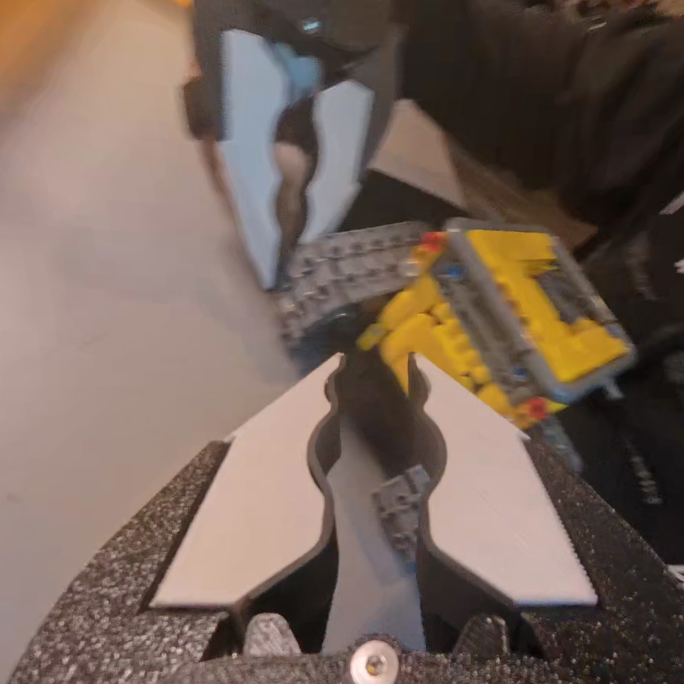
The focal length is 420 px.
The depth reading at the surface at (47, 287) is 20.1 cm.
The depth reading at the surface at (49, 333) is 18.9 cm.
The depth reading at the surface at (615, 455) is 28.0 cm.
